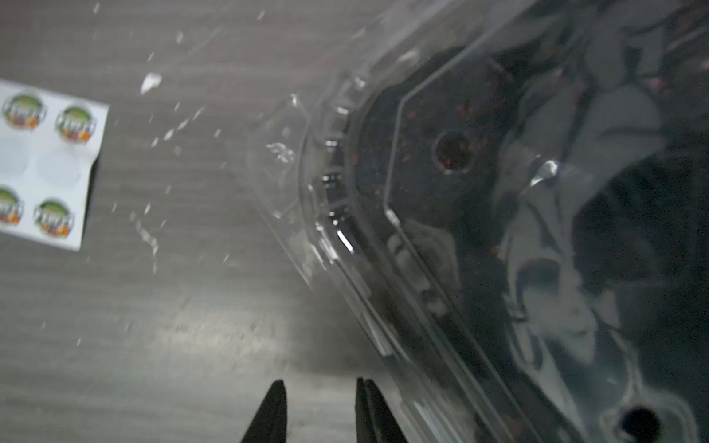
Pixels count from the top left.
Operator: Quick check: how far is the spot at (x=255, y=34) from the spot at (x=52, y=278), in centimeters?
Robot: 16.0 centimeters
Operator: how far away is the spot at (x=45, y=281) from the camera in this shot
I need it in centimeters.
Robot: 14.3 centimeters
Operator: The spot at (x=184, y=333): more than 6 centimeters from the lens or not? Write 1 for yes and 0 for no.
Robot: 1
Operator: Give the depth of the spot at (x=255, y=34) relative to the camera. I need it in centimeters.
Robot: 14.7 centimeters
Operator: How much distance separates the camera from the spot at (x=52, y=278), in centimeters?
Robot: 14.4 centimeters
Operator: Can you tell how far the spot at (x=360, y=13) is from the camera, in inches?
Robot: 5.8 inches
